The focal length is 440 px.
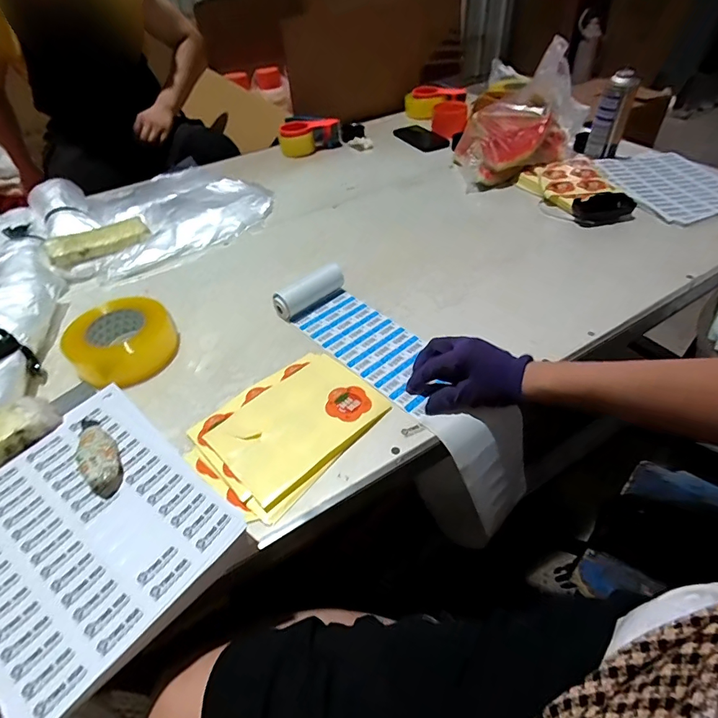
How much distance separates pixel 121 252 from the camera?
2.568 ft

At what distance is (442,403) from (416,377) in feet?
0.15

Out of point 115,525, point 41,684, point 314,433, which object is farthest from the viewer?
point 314,433

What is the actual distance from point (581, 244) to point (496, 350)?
433mm

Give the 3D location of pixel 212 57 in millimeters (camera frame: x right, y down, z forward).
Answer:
(-586, -1208, 1749)

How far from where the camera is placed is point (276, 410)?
0.52 m

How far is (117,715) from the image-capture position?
1.314 feet

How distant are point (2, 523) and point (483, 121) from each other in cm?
103.3

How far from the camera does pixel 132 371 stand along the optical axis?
1.946ft

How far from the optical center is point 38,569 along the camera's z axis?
0.38m

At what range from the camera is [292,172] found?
1.03 meters

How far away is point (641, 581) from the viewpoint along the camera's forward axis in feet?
1.84

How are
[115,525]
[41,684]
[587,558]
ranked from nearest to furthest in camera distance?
[41,684], [115,525], [587,558]

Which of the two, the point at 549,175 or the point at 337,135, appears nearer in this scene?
the point at 549,175

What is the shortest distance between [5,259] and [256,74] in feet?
4.32

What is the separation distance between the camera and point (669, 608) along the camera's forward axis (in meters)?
0.36

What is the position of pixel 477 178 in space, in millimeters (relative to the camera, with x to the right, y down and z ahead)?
(251, -380, 921)

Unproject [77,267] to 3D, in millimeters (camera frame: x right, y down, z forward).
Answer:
(-490, -159, 758)

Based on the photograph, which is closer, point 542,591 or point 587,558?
point 587,558

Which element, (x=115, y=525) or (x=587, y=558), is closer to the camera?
(x=115, y=525)

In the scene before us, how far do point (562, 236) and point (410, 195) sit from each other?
1.070 feet

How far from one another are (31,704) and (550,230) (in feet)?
3.02

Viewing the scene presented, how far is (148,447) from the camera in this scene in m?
0.47
